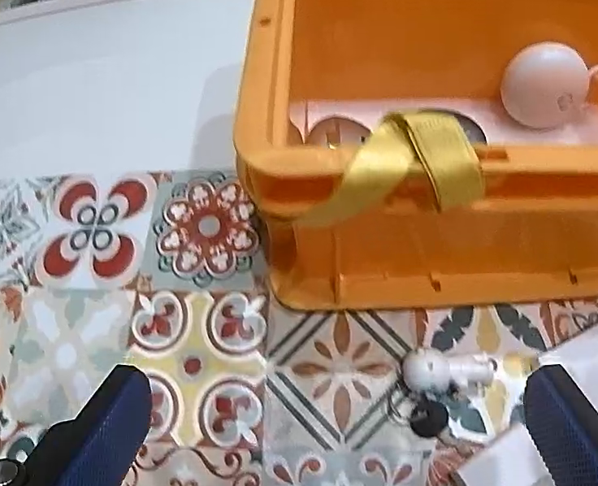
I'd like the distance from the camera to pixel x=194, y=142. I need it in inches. Around 15.3 in.
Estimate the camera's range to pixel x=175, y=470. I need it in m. Around 0.266 m.
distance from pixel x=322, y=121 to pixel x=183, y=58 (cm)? Around 18.8 cm.
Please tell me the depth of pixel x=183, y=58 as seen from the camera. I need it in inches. Around 17.5 in.
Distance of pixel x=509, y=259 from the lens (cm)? Around 27.6 cm.
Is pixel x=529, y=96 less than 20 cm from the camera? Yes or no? No.
